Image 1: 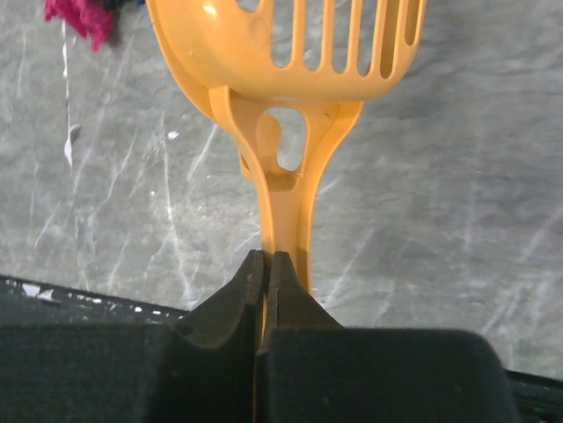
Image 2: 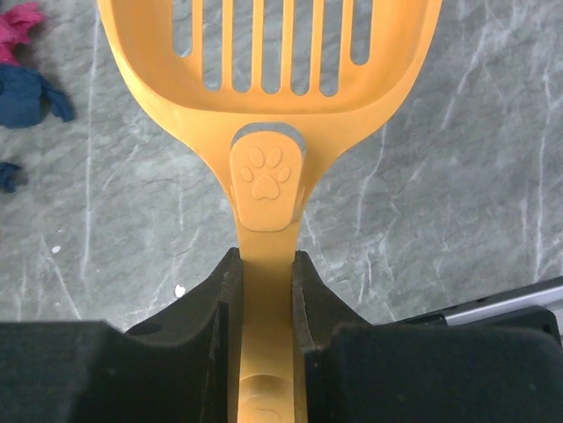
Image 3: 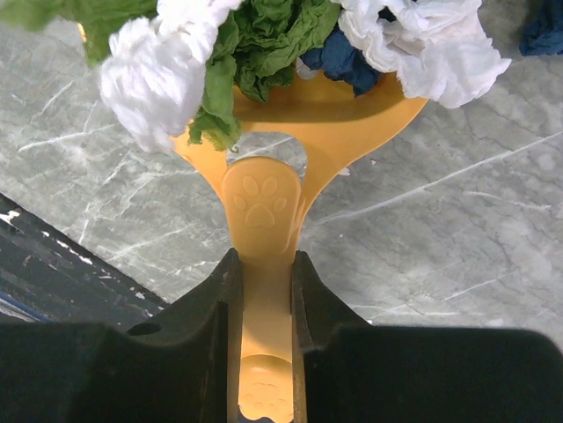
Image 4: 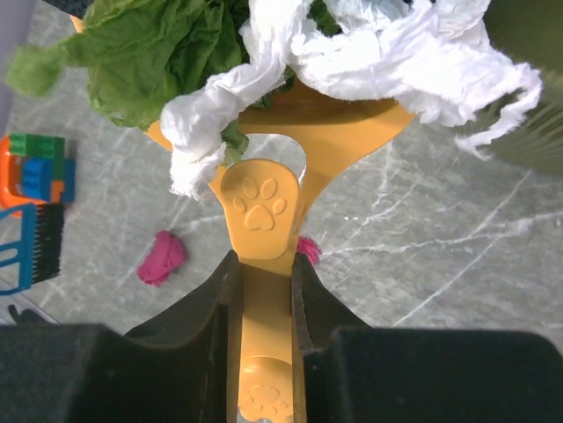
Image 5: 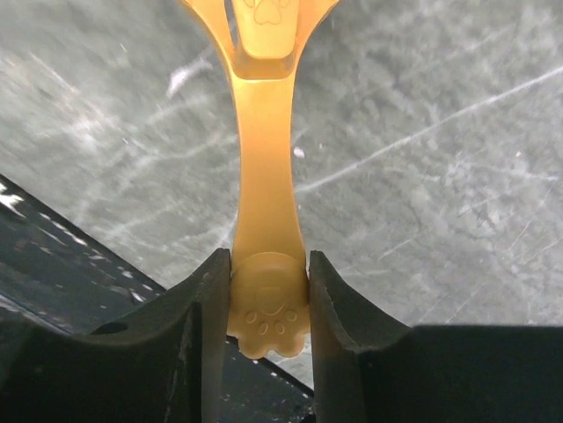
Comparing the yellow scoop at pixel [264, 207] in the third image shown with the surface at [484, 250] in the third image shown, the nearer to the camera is the yellow scoop at pixel [264, 207] in the third image shown.
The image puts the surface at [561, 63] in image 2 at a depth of 283 mm.
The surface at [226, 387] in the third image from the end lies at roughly 109 mm from the camera.
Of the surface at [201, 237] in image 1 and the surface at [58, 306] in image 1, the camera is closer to the surface at [201, 237] in image 1.
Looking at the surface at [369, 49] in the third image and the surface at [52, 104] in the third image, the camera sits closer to the surface at [369, 49] in the third image.
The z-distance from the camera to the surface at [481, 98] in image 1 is 222 mm.
